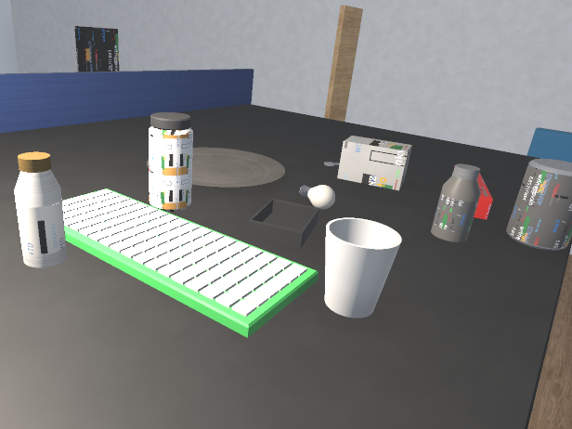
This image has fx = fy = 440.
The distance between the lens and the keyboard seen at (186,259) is forty-six centimetres.
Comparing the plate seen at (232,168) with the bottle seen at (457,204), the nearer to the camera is the bottle.
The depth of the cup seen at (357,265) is forty centimetres.
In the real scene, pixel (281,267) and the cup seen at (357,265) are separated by ten centimetres, point to point.
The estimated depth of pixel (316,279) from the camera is forty-seven centimetres.
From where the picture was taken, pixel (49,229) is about forty-two centimetres away.
